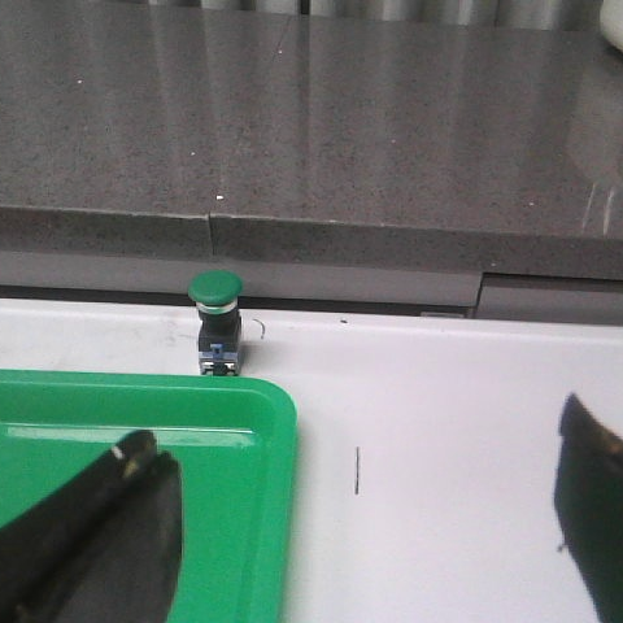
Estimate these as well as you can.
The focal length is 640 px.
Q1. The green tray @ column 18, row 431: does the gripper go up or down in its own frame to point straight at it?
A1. down

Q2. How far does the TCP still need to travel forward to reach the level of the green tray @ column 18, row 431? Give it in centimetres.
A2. about 27.7 cm

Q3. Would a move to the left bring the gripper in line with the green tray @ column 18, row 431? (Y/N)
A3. Y

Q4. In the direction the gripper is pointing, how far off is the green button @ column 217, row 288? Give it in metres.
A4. about 0.330 m

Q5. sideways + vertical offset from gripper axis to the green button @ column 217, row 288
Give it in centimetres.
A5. left by 10.0 cm, down by 8.4 cm

